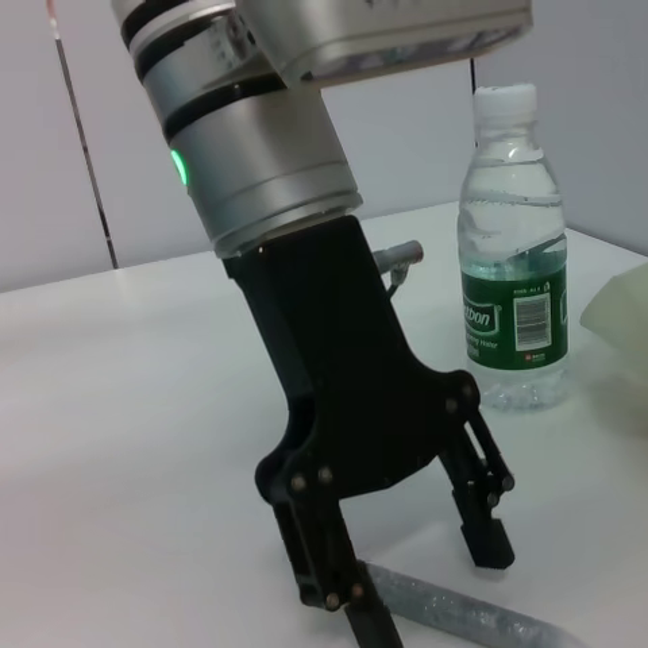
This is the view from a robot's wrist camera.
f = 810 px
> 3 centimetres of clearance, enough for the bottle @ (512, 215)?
no
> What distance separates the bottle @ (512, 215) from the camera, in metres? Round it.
0.42
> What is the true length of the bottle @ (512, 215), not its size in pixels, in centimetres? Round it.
18
